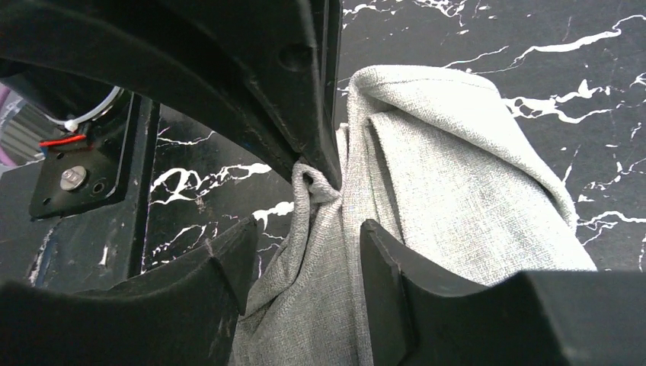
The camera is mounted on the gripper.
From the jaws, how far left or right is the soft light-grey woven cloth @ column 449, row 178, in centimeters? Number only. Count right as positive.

+6.9

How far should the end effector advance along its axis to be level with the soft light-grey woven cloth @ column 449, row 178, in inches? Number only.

0.9

